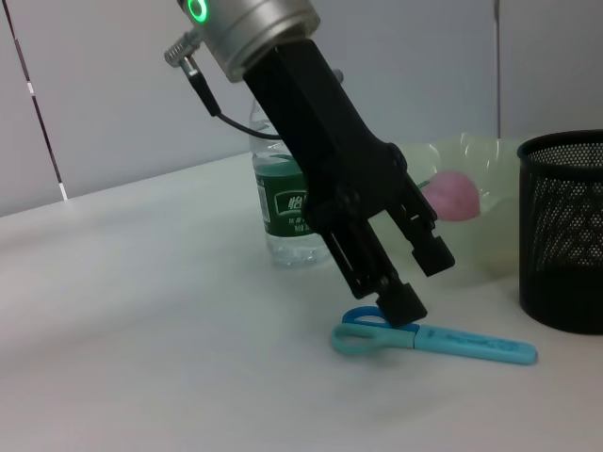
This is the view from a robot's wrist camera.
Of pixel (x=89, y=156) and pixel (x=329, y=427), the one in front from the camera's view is pixel (x=329, y=427).
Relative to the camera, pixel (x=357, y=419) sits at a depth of 30.0cm.
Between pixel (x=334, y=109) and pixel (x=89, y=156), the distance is 61.4cm.
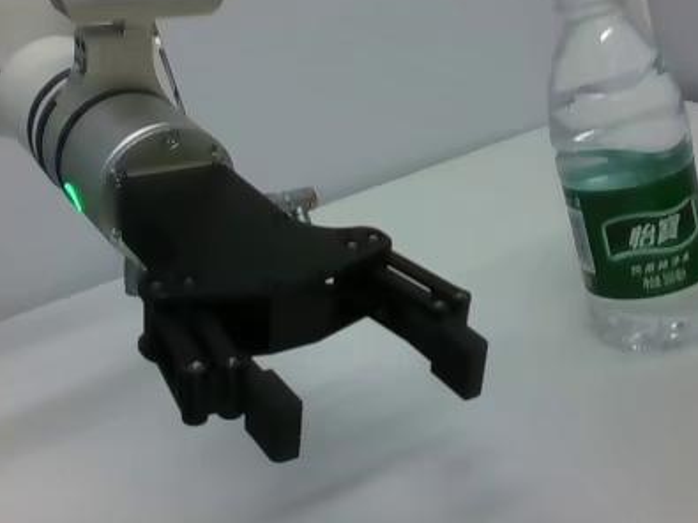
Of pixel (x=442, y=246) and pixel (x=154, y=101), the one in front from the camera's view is pixel (x=154, y=101).
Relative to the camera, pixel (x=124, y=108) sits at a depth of 42.2cm.
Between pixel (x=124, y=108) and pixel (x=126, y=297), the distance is 39.1cm.
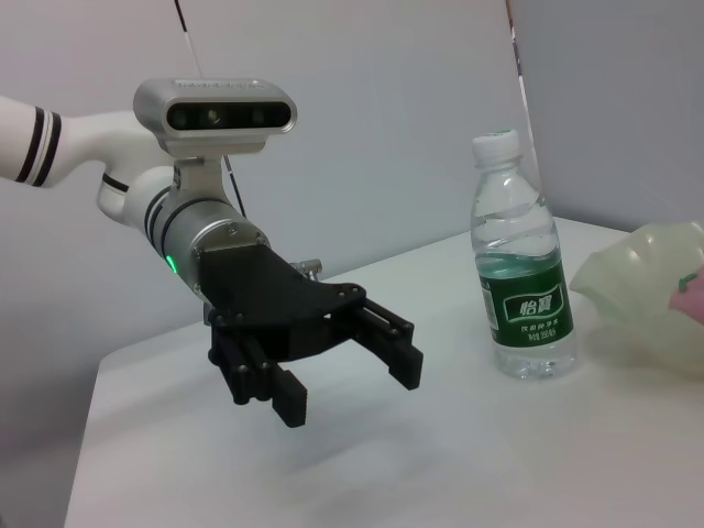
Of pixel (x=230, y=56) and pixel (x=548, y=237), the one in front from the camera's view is pixel (x=548, y=237).
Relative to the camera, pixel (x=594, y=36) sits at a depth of 71.2cm.
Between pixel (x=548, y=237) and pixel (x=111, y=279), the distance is 56.1cm.
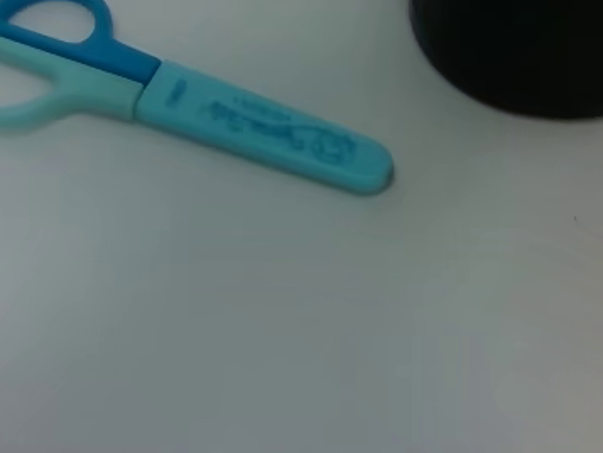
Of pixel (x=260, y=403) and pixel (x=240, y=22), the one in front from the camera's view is pixel (x=260, y=403).
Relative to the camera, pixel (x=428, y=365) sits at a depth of 23.3cm.
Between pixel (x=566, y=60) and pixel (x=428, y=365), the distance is 8.2cm.
